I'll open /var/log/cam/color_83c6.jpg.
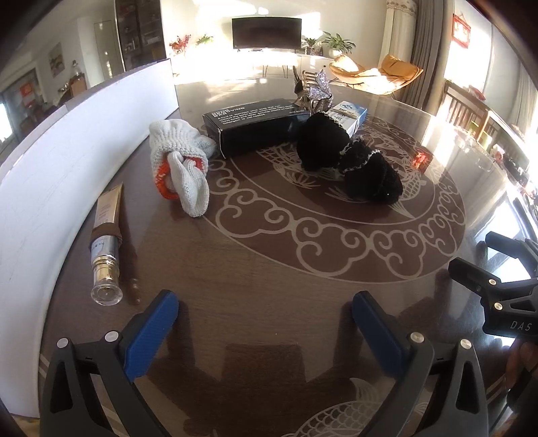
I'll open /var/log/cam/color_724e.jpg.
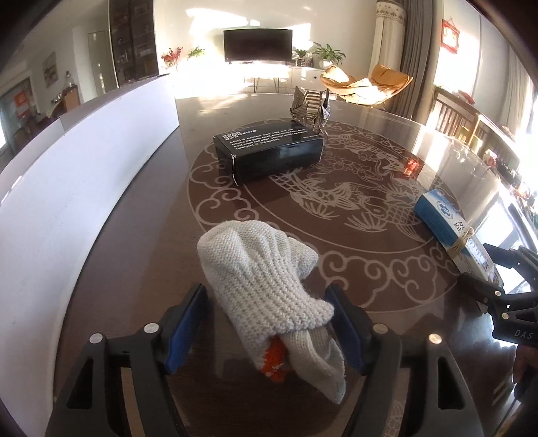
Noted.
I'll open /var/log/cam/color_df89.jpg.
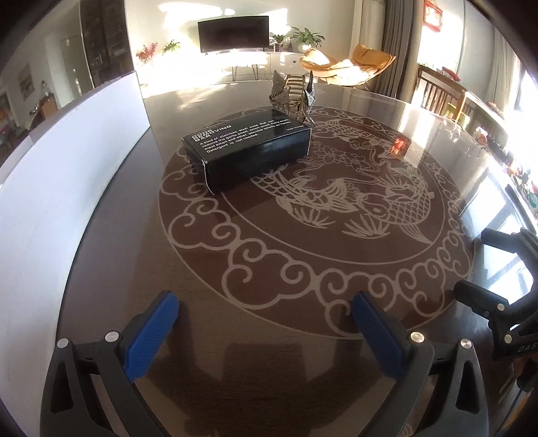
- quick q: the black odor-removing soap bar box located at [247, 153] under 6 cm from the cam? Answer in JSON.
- {"result": false}
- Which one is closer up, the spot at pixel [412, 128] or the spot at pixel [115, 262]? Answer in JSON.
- {"result": "spot at pixel [115, 262]"}
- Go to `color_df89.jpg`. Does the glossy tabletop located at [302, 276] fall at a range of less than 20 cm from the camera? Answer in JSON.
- {"result": true}
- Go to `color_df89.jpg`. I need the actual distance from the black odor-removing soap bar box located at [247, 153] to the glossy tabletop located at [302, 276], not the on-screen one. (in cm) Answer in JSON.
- {"result_cm": 9.6}
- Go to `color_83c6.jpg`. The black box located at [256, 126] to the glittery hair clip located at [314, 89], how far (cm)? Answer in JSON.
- {"result_cm": 10.1}
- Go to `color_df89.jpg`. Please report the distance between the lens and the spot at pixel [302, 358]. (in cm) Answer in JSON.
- {"result_cm": 9.3}
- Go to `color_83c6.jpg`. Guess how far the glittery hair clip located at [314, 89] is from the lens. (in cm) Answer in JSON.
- {"result_cm": 19.1}
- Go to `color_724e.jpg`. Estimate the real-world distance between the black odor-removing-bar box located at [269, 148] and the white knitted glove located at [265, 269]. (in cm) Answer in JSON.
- {"result_cm": 12.2}
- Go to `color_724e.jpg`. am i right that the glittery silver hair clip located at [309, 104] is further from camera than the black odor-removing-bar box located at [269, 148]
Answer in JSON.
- {"result": true}
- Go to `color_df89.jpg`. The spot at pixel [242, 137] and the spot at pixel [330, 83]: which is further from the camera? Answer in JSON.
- {"result": "spot at pixel [330, 83]"}
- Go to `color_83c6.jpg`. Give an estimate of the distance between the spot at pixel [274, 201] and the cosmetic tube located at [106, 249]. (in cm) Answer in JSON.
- {"result_cm": 11.9}
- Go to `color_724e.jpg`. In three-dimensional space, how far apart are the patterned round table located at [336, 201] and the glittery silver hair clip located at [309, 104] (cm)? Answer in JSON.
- {"result_cm": 13.5}
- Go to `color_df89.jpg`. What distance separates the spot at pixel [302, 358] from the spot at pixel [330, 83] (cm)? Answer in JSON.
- {"result_cm": 203.7}
